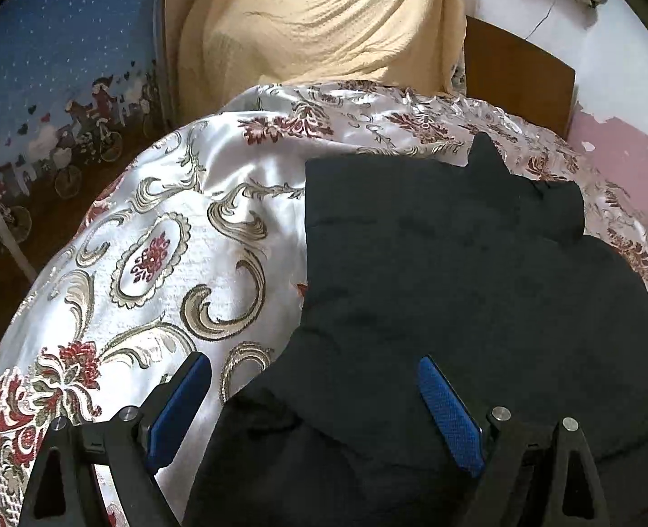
### How much further from the lens than pixel (364, 422) is pixel (215, 328) (millimeters)?
39 mm

### The black garment located at (455, 281) is how far from the camera (millimeters)?
175 mm

### How far is pixel (265, 456) from me, looking through this camera (millimeters)?
105 mm

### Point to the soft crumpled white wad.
no soft crumpled white wad in view

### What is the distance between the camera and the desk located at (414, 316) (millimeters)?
not found

